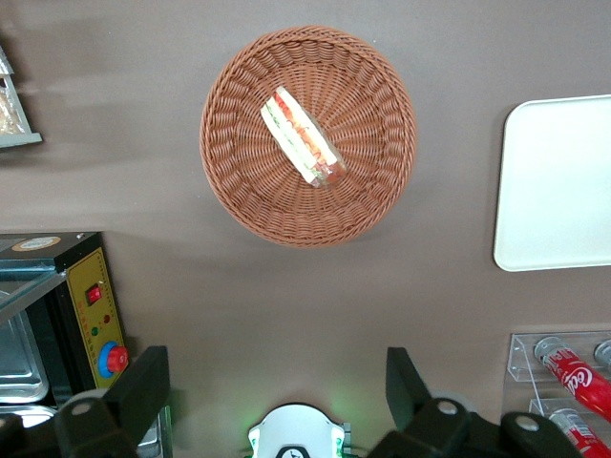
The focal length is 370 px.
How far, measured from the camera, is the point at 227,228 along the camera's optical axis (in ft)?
1.980

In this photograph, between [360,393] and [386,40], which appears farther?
[360,393]

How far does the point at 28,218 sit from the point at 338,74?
1.789ft

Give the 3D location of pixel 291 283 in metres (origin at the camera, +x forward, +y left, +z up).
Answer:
(0.634, 0.028, -0.085)

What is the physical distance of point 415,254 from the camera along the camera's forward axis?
24.08 inches

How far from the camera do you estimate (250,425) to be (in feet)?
2.423

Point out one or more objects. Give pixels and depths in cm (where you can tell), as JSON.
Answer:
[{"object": "flat cream-beige rectangular tray", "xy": [558, 182], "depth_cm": 56.6}, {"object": "yellow control panel", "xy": [96, 305], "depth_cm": 58.2}, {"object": "round reddish-brown woven wicker basket", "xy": [240, 168], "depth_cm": 55.8}, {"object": "small triangular clear-wrapped sandwich", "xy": [304, 136]}]

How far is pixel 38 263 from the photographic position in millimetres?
496

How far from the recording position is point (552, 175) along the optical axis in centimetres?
56.2

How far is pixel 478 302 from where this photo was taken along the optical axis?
63.8 cm

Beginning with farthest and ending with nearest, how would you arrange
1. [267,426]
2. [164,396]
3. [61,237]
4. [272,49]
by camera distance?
[267,426] → [61,237] → [272,49] → [164,396]

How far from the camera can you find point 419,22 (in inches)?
19.72

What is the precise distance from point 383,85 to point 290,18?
0.158 meters

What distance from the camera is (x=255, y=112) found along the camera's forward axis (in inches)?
20.94

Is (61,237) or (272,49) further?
(61,237)

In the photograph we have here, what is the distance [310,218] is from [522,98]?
352mm

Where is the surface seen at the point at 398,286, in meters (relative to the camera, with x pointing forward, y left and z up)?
(0.631, -0.154, -0.090)

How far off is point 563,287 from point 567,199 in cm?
15.6
